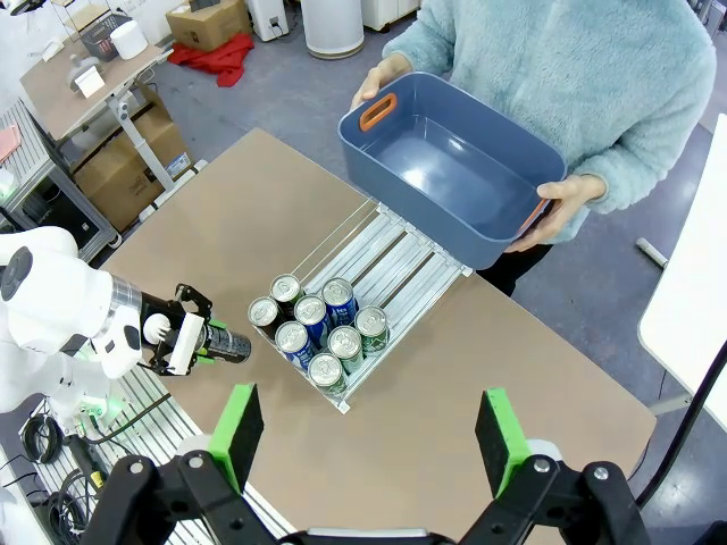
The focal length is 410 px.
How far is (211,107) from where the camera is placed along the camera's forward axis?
2.33m

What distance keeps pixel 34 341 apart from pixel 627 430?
0.99 meters

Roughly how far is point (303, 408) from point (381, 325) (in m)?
0.23

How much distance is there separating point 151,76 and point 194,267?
2.56 m

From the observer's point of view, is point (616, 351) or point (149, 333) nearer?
point (149, 333)

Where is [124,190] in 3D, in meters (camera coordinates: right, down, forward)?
(-1.218, -0.470, 1.814)

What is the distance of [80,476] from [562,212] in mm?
1168

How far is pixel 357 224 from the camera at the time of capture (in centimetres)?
87.5

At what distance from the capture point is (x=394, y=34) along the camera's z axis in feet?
8.28

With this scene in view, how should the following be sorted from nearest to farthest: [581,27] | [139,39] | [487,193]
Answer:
[581,27] → [487,193] → [139,39]

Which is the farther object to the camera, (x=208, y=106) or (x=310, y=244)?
(x=208, y=106)

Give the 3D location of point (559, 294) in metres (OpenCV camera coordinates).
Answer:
(0.914, 0.059, 1.749)

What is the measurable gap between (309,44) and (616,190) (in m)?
2.42

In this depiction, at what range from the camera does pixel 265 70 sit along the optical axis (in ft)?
8.01

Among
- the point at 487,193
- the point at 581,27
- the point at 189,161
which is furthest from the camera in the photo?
the point at 189,161

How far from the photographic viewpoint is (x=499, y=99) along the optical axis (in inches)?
24.83

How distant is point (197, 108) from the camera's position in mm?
2342

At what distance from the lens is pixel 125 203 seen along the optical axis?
6.142 ft

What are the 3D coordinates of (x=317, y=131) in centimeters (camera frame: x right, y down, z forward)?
(-25.0, -84.0, 216.4)

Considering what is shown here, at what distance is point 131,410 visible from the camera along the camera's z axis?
857mm

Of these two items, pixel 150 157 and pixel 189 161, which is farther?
pixel 189 161

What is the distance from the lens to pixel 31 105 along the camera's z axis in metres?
1.62

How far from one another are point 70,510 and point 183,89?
2641 mm
